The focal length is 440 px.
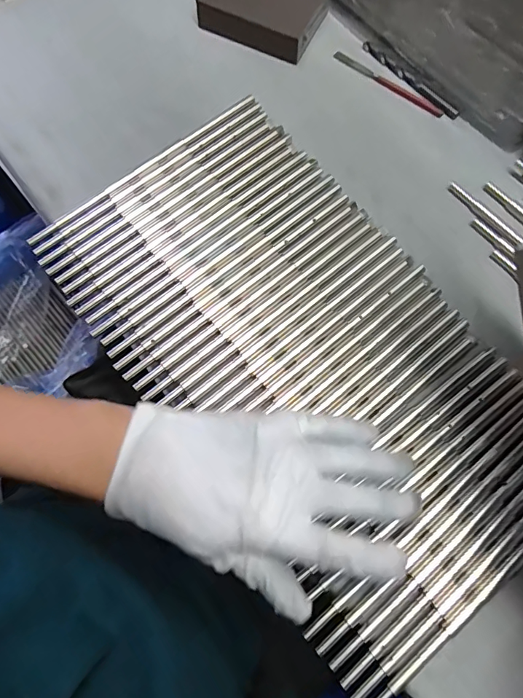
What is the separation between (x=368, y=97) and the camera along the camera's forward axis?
372 mm

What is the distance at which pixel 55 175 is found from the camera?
14.01 inches

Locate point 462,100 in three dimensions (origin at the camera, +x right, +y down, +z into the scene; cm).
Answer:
(16.6, -20.5, 36.3)

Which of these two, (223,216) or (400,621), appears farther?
(223,216)

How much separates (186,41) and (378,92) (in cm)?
17.6

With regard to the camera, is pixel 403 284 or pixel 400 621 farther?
pixel 403 284

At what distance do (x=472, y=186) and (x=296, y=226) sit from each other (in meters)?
0.14

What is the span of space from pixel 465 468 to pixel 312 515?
0.11m

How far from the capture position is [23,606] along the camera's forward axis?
0.620 feet

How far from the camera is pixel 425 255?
12.89 inches

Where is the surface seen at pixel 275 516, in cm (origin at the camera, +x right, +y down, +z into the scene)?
(0.7, 8.6, 22.5)

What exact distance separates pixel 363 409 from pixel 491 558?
116mm

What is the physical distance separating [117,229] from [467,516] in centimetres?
31.1

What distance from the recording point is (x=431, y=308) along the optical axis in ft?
1.03

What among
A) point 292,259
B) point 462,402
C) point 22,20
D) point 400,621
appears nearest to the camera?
point 400,621

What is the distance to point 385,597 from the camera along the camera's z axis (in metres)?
0.26

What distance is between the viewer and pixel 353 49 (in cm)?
38.7

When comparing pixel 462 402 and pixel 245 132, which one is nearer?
pixel 462 402

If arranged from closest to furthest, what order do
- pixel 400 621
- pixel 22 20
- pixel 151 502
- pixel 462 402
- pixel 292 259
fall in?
pixel 151 502 → pixel 400 621 → pixel 462 402 → pixel 292 259 → pixel 22 20

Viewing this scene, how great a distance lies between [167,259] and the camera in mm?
323

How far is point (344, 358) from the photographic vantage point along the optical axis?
0.995ft

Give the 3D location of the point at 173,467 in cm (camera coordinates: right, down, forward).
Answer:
(-4.5, 6.1, 22.7)

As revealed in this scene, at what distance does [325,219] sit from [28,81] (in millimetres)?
290
